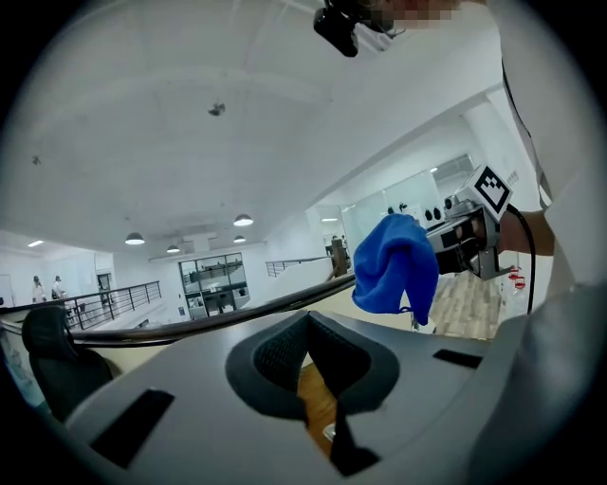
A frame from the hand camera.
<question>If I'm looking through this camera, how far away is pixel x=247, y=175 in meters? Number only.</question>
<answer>3.34</answer>
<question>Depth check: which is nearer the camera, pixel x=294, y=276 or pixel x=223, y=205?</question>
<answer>pixel x=294, y=276</answer>
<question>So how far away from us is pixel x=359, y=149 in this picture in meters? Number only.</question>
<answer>1.68</answer>
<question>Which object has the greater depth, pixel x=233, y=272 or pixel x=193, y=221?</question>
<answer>pixel x=233, y=272</answer>
